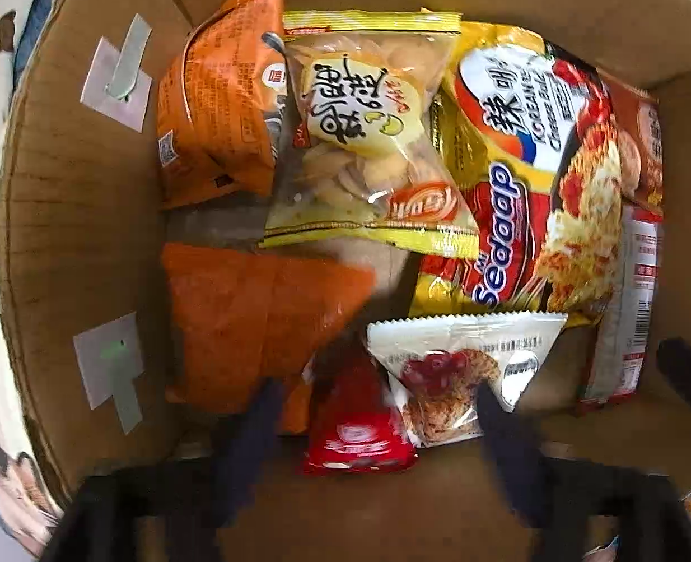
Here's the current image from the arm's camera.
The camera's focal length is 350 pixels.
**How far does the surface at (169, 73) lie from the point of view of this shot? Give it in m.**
About 0.124 meters

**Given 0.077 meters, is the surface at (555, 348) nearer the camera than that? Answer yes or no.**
No

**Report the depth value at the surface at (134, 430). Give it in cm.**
About 12.4 centimeters

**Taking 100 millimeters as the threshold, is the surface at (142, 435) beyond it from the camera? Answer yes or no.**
Yes

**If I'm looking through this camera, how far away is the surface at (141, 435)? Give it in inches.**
About 5.1 inches

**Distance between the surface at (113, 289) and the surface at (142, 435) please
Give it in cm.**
About 6.9 centimeters

